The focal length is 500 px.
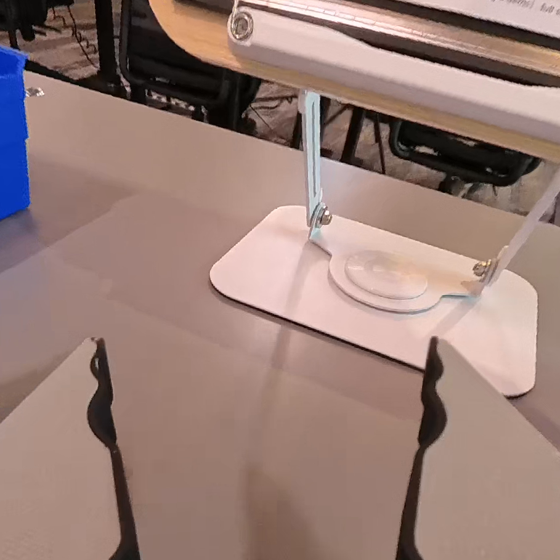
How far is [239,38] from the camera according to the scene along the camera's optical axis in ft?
0.869

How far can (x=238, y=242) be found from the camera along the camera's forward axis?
0.408m

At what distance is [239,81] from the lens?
211.2cm

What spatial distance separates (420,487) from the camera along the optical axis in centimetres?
7.8

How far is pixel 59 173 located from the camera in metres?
0.463

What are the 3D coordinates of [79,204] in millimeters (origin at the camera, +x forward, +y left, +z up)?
(420, 164, 55)

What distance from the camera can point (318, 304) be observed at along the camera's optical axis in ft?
1.134

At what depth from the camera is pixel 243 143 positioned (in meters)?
0.600

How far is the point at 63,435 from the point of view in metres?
0.087

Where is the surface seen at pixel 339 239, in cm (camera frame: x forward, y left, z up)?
(42.3, -4.7, 2.6)

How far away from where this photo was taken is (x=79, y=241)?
0.372 meters
